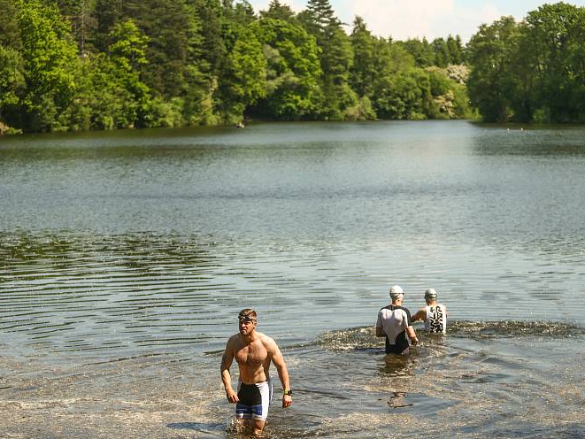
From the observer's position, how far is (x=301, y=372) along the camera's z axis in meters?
16.9

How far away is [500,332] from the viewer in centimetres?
1975

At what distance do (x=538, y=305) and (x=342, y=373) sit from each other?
7.69 m

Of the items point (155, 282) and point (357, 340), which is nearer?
point (357, 340)

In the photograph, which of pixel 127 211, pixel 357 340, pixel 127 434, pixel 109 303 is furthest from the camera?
pixel 127 211

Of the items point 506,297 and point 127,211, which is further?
point 127,211

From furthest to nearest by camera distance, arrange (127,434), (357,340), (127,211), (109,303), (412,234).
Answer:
(127,211), (412,234), (109,303), (357,340), (127,434)

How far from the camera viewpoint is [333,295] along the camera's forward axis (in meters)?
24.1

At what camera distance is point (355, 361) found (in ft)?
58.2

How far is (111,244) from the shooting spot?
1293 inches

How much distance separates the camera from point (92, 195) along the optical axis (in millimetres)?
49301

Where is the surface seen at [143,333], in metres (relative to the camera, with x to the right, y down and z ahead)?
(-3.10, 2.37, 19.96)

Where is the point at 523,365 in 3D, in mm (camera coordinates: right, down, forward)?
(4138, 2624, 17141)

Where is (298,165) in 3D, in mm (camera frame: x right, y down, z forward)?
(463, -4070, 71640)

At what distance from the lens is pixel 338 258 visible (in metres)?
29.9

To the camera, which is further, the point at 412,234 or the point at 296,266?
the point at 412,234

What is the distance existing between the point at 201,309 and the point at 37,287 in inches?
214

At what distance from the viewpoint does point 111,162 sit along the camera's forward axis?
70.9 meters

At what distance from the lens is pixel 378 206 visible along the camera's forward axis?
145ft

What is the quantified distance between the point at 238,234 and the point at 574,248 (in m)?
12.0

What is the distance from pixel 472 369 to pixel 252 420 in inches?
202

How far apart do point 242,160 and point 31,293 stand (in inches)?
2021

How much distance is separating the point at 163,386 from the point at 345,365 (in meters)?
3.42
